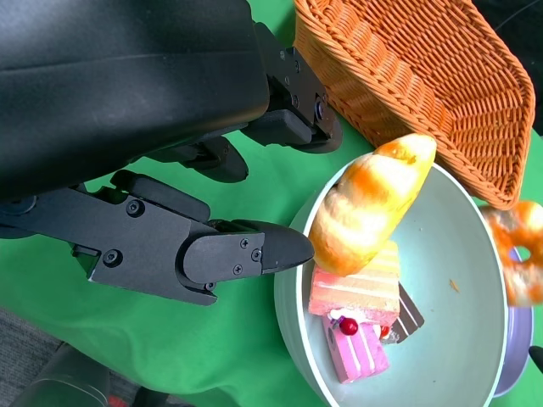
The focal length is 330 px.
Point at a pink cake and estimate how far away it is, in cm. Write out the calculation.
Pixel: (359, 356)
Endpoints: (330, 351), (378, 337)
Apparent size = sqrt((378 - 330)^2 + (351 - 337)^2) = 50 px
Real size: about 3.8 cm
Depth = focal length * real size / apparent size = 330 * 3.8 / 50 = 25.1 cm
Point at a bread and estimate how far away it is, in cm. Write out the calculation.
Pixel: (359, 214)
Endpoints: (340, 178), (401, 219)
Apparent size = sqrt((401 - 340)^2 + (219 - 178)^2) = 73 px
Real size: about 4.4 cm
Depth = focal length * real size / apparent size = 330 * 4.4 / 73 = 19.9 cm
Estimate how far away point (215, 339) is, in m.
0.257
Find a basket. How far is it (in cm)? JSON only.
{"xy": [404, 67], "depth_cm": 41.2}
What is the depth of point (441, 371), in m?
0.273
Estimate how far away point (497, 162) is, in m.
0.365
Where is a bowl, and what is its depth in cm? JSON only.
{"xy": [447, 365], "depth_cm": 27.6}
